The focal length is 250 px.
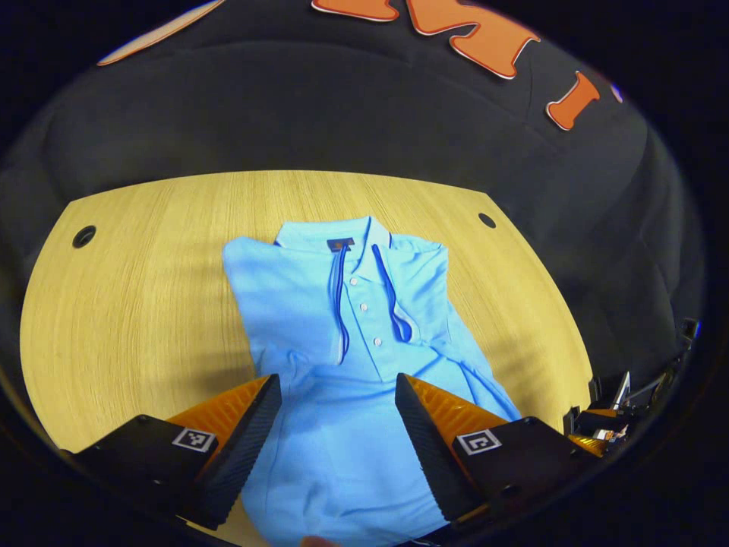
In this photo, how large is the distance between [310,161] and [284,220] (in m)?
0.173

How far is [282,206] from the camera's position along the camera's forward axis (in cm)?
36.4

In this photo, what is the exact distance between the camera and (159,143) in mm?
243

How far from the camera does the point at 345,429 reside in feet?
0.636

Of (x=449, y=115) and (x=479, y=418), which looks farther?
(x=449, y=115)

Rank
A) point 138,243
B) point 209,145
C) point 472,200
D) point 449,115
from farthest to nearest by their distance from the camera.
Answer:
1. point 472,200
2. point 449,115
3. point 209,145
4. point 138,243

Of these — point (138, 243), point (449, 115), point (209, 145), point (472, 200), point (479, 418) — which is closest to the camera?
point (479, 418)

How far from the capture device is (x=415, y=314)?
300 millimetres

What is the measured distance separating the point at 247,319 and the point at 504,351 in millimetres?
365

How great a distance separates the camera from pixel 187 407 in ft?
0.507

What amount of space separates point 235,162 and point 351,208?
0.800 ft

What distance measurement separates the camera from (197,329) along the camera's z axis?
209mm

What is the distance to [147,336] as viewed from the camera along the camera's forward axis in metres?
0.178

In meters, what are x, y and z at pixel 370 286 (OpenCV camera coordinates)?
(0.009, 0.019, 0.314)

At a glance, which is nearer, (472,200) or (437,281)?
(437,281)

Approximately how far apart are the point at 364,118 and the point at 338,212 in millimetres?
200

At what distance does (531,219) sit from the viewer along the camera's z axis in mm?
686

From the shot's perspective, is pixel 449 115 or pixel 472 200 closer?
pixel 449 115

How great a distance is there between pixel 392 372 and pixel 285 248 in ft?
0.708

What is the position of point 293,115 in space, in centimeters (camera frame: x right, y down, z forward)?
(-10.5, -29.2, 30.2)

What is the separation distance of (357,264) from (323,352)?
0.147m

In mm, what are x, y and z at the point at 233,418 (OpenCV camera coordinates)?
(-59, 77, 82)

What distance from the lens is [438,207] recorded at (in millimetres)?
504
